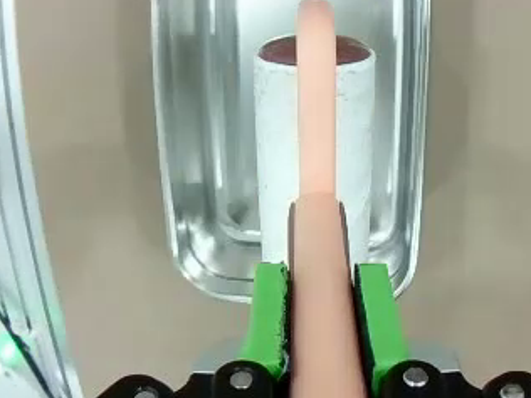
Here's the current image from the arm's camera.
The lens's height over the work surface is 324 millimetres.
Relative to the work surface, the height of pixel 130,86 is 0 millimetres.
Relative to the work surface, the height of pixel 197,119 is 17 millimetres.
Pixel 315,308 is 210 millimetres above the work surface.
